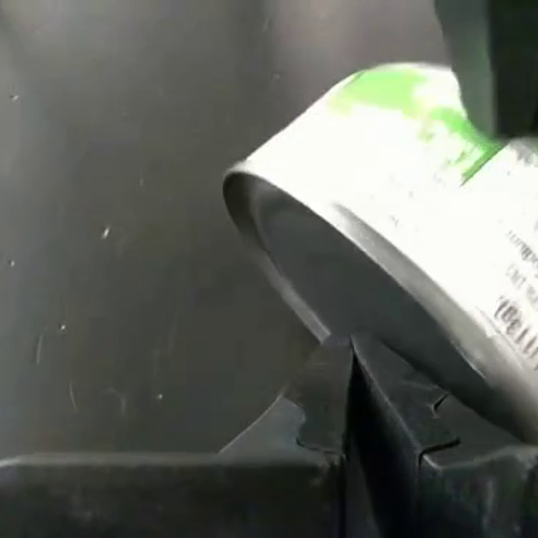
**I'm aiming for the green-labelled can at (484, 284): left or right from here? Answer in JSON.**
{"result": "right"}

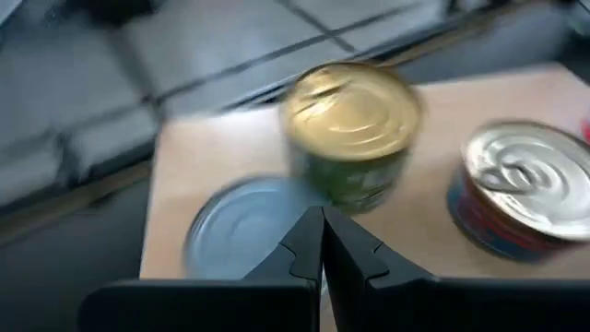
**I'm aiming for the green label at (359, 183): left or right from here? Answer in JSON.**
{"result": "right"}

